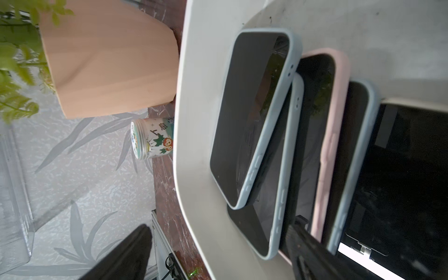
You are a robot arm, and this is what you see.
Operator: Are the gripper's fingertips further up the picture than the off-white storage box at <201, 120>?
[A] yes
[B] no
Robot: [B] no
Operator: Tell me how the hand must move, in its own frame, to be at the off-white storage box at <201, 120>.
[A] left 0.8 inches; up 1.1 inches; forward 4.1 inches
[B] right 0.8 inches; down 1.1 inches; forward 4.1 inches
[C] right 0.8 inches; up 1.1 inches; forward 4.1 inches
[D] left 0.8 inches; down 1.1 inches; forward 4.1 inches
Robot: [A] left 0.8 inches; up 1.1 inches; forward 4.1 inches
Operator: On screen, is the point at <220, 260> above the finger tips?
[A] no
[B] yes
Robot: [A] no
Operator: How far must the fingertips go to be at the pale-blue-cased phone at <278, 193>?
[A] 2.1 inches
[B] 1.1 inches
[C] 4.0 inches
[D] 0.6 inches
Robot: [A] 2.1 inches
